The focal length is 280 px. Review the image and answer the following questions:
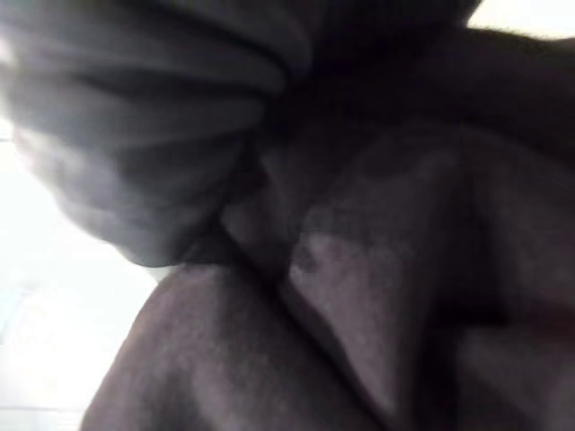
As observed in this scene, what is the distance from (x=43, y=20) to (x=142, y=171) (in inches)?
1.35

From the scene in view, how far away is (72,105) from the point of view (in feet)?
0.21

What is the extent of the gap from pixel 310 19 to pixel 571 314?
0.349 feet

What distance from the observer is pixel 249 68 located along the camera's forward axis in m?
0.07

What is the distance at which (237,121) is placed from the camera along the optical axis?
7.6cm

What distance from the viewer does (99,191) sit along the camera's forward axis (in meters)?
0.08

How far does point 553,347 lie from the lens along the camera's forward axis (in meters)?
0.08

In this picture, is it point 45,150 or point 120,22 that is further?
point 45,150

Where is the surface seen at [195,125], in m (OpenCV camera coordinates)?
(-0.020, -0.026, 0.072)

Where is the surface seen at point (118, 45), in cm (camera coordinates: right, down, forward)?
(-2.9, -3.4, 5.3)

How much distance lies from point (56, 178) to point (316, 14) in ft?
0.28

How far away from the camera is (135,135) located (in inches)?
2.71

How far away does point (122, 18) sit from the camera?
0.05 metres

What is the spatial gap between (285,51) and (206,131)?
27 millimetres

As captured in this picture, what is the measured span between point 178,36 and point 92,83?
21 mm

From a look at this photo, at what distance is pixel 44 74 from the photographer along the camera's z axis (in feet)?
0.19

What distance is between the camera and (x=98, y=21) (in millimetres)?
50

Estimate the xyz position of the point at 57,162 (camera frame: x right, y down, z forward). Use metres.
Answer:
(-0.057, -0.017, 0.076)

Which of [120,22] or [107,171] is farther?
[107,171]

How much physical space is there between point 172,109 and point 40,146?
3.7 centimetres

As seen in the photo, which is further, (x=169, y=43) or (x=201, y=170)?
(x=201, y=170)
